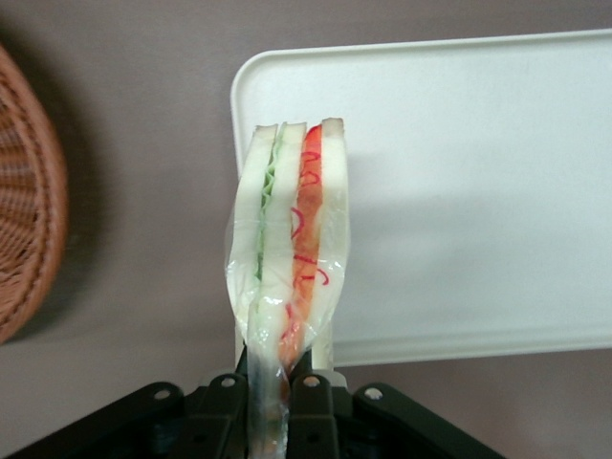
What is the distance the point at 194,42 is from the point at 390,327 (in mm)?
287

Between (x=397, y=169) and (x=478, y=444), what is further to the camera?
(x=397, y=169)

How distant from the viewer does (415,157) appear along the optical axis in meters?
0.301

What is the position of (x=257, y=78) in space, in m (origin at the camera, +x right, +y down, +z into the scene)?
(-0.039, -0.119, 0.284)

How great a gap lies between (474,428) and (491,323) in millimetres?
116

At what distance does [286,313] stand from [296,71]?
0.216 meters

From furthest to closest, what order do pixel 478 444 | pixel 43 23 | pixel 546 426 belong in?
pixel 546 426
pixel 43 23
pixel 478 444

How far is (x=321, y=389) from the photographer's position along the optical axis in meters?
0.113

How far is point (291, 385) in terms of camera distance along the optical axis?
0.119 m

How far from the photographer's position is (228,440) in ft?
0.282

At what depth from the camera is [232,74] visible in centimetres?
28.6

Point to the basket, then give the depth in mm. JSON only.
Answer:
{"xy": [24, 202], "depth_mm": 290}

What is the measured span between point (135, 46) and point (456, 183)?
27.4cm

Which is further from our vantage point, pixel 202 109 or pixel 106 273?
pixel 106 273

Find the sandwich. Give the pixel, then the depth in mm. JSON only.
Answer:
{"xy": [292, 239], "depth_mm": 150}

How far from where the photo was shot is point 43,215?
25.2cm

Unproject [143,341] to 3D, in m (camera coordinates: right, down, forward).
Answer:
(-0.151, 0.099, 0.339)

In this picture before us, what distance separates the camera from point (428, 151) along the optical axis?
300 millimetres

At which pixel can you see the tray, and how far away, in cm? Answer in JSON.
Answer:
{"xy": [477, 192], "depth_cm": 30.9}

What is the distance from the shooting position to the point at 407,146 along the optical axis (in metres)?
0.299
